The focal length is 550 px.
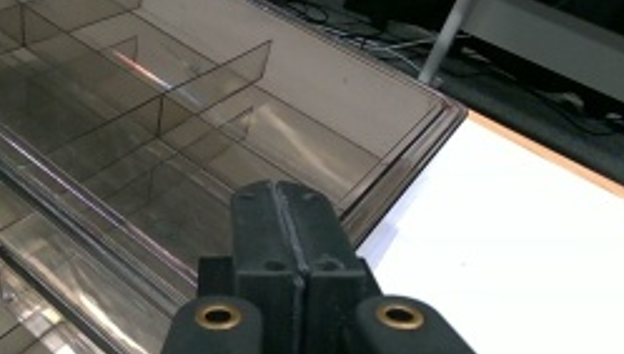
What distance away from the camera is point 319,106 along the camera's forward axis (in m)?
0.225

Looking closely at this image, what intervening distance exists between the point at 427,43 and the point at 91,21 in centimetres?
192.1

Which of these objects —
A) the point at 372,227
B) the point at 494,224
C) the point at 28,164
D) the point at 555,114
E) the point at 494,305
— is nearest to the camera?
the point at 28,164

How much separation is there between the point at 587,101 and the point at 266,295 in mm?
2273

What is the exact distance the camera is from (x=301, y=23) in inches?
8.66

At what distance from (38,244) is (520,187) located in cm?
30.6

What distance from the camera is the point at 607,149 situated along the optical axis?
1997mm

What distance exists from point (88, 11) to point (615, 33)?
1.695 meters

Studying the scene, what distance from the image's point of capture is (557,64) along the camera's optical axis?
168.6 centimetres

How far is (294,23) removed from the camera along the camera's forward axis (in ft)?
0.717

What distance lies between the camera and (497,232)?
32.0 centimetres

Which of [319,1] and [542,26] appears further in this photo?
[319,1]

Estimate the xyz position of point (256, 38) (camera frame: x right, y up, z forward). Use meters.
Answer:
(-0.023, 0.057, 0.226)

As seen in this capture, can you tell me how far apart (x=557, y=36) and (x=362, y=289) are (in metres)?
1.745

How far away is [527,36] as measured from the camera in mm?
1674

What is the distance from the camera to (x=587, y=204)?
0.369 metres

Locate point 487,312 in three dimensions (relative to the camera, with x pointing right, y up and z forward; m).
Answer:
(0.082, -0.064, 0.272)

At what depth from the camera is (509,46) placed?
171.1 centimetres

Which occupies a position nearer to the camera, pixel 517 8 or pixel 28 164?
pixel 28 164

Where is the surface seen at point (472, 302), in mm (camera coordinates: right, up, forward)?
(75, -60, 275)

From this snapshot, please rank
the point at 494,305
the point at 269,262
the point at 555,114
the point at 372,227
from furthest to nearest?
the point at 555,114, the point at 494,305, the point at 372,227, the point at 269,262

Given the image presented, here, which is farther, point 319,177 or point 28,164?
point 319,177
